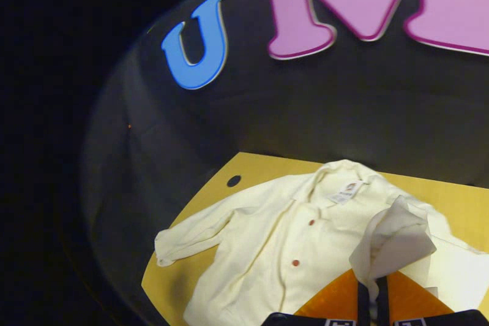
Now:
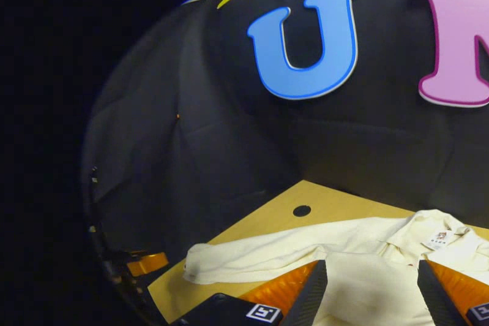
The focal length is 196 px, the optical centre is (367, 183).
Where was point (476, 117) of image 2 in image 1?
[330, 59]
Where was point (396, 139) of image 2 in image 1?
[276, 100]
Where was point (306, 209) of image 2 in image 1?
[238, 178]
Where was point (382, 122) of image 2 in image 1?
[260, 88]
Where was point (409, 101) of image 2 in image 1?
[269, 64]
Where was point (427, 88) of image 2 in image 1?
[275, 49]
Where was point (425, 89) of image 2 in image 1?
[273, 51]
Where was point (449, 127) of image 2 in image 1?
[310, 77]
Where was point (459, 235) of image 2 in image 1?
[368, 184]
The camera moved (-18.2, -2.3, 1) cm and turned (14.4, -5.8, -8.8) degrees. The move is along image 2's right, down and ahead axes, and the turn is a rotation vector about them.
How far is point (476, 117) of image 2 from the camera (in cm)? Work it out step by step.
In image 1: (330, 59)
Lens distortion: too large to triangulate
Depth by eye ≈ 27.3 cm
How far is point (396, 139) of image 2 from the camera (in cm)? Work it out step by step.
In image 1: (276, 100)
Lens distortion: too large to triangulate
Depth by eye ≈ 38.3 cm
